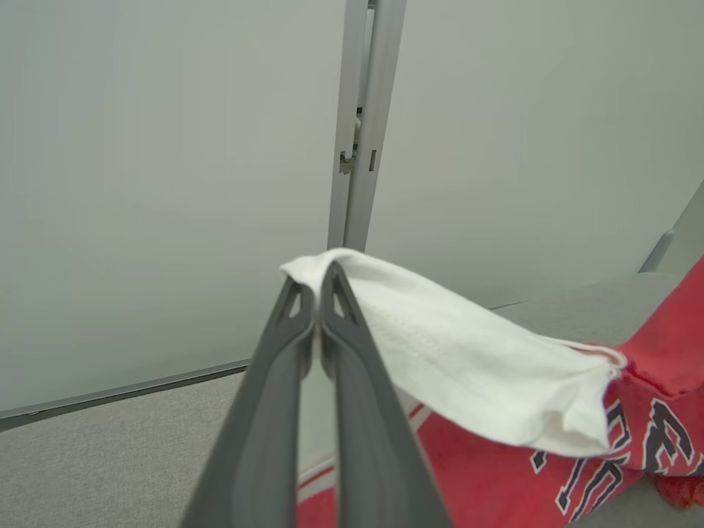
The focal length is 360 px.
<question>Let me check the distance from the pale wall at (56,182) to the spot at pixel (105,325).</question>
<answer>0.254 m.</answer>
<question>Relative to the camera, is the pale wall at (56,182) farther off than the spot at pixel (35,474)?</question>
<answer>Yes.</answer>
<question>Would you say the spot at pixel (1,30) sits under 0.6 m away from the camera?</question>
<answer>Yes.</answer>
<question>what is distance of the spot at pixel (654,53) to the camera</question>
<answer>0.669 m.</answer>
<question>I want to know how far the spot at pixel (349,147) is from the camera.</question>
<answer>0.546 m.</answer>
